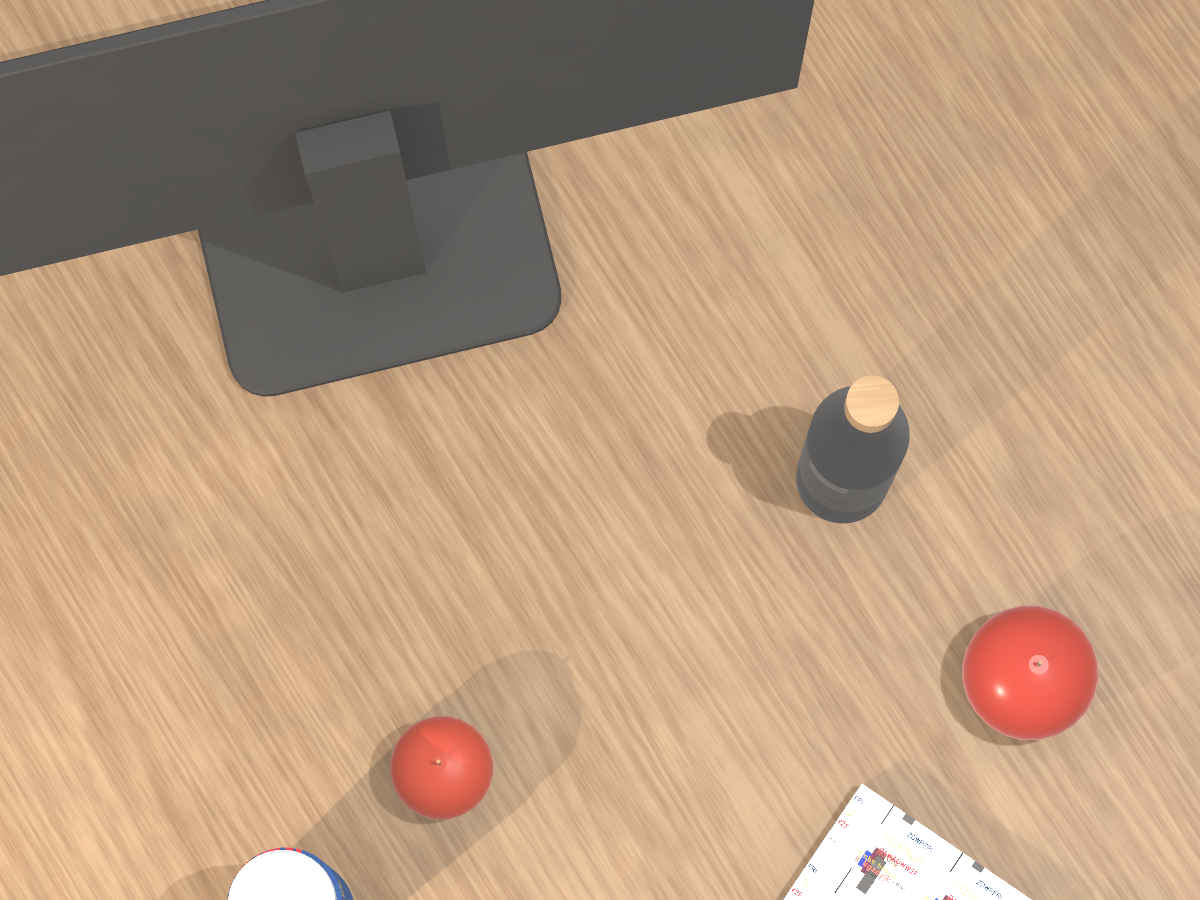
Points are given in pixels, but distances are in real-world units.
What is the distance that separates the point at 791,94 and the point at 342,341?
1.107 feet

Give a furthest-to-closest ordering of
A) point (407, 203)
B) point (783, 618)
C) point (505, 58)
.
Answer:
point (783, 618) > point (407, 203) > point (505, 58)

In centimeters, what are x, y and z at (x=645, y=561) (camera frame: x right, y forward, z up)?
(2.9, 202.3, -7.1)

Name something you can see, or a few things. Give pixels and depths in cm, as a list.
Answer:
- bottle (853,451): 186.3 cm

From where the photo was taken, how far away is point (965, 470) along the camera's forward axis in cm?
203.5

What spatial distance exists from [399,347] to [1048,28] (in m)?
0.478

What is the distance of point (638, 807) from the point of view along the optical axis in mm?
1992

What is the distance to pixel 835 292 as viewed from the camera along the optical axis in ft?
6.752

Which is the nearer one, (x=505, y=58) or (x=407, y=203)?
(x=505, y=58)

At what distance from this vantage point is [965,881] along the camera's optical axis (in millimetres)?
1964

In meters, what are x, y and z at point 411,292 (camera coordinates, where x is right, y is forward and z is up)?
(-0.122, 2.048, 0.102)

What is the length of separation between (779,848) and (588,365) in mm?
333

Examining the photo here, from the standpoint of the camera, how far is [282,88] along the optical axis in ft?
5.623

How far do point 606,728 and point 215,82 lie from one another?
1.752 ft

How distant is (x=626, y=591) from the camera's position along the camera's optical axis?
201.9 cm

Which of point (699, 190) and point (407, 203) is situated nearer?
point (407, 203)

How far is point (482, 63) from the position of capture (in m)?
1.755

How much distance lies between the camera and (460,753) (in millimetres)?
1942
